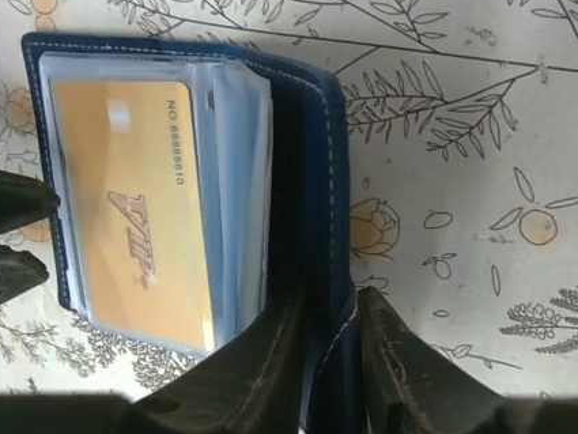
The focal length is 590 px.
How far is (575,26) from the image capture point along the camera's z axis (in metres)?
0.126

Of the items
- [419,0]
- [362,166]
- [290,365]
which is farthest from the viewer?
[362,166]

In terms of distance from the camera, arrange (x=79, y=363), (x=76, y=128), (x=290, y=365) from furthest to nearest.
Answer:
(x=79, y=363) > (x=76, y=128) > (x=290, y=365)

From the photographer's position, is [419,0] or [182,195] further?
[182,195]

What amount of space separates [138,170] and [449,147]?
9.3 centimetres

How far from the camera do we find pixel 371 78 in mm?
153

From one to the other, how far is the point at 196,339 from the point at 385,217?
7.7 centimetres

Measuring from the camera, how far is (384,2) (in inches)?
5.74

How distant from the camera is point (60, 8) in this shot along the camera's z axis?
0.200 m

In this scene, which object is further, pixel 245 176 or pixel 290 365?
pixel 245 176

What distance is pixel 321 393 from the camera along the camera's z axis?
14.1cm

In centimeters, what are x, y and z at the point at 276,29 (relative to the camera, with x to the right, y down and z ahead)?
(-0.3, -5.2, 16.3)

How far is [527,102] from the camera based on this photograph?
13.6 centimetres

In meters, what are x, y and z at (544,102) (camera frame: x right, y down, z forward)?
(0.060, -0.027, 0.134)

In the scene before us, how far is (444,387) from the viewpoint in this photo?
7.9 centimetres

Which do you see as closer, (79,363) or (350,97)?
(350,97)

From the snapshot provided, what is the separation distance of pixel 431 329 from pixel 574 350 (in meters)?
0.038

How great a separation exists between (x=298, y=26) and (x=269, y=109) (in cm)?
2.7

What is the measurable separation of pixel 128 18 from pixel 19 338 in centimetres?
16.1

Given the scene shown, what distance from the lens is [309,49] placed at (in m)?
0.160

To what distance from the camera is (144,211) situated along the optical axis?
7.33 inches

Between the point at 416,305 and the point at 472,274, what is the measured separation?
0.78 inches

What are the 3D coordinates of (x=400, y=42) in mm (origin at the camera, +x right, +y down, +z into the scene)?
(28, -44, 147)
